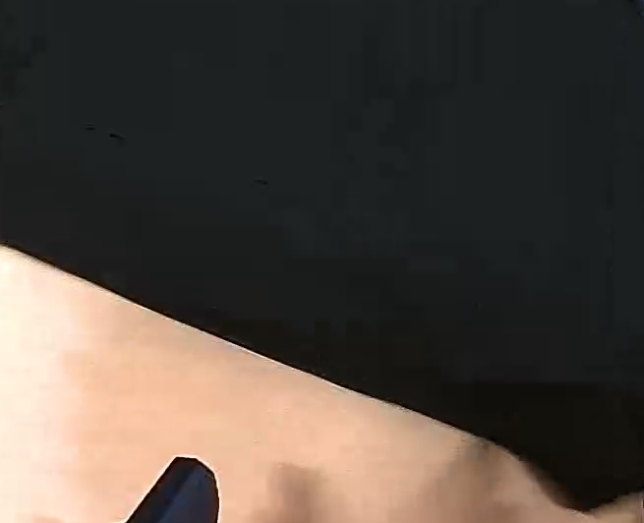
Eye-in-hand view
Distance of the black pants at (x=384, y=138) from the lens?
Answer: 17.3 centimetres
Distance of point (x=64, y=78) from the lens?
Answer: 17.5 centimetres
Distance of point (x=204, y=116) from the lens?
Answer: 17.3 centimetres
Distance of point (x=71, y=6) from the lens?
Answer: 18.0 centimetres
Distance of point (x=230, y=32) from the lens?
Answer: 17.8 centimetres
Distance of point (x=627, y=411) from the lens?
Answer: 16.4 centimetres
